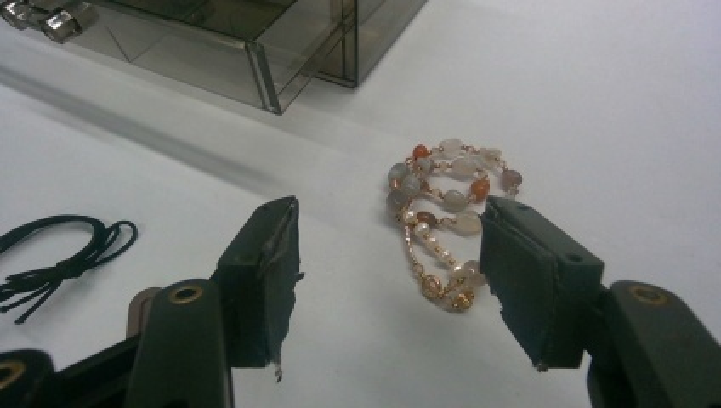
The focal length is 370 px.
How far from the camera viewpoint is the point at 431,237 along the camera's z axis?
0.144 metres

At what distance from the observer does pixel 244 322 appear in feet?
0.225

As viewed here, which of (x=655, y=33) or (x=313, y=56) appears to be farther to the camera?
(x=655, y=33)

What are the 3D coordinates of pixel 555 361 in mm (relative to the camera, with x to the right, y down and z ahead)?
(38, 31, 71)

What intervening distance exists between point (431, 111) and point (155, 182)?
13.8 cm

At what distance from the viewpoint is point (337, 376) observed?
120mm

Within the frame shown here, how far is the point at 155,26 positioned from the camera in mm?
134

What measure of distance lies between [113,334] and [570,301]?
0.464ft

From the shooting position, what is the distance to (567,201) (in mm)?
160

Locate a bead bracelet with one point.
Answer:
(442,211)

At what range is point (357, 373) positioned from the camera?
0.397ft

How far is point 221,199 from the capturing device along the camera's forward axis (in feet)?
0.530

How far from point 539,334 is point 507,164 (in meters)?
0.115

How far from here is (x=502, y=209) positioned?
0.289ft

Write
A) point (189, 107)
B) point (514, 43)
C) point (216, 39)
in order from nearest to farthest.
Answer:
point (216, 39) < point (189, 107) < point (514, 43)

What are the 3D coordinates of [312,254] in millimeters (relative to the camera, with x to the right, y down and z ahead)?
(-19, 20, 146)

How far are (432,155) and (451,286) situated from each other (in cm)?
6.4

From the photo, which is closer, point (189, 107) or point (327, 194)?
point (327, 194)
